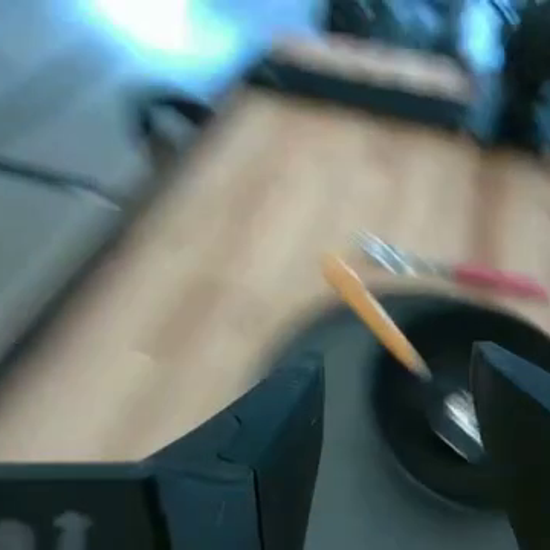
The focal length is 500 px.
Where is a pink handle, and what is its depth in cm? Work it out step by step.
Position in the image: (475, 275)
Opposite edges: (451, 270), (548, 291)
Apparent size = sqrt((548 - 451)**2 + (291 - 270)**2) = 99 px
True size ~ 9.6 cm
Distance = focal length * true size / apparent size = 500 * 9.6 / 99 = 48.5 cm
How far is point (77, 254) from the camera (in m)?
0.440
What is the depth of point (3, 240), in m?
1.618
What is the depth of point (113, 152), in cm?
195.7
